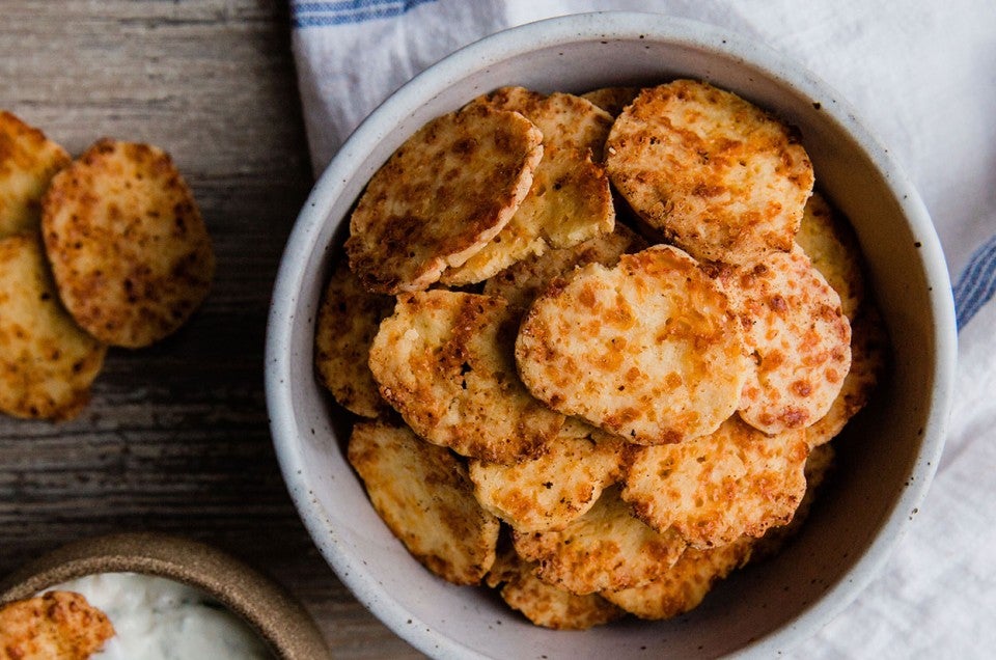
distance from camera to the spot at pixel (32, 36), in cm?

Around 42.5 cm.

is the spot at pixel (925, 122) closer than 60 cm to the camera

yep

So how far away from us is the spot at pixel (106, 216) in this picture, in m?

0.427 m.

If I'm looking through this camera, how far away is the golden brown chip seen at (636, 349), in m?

It's roughly 0.339 m from the lens.

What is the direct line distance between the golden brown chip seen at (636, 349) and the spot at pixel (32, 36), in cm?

They're about 20.1 cm apart.

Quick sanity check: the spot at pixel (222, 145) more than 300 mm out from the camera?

yep

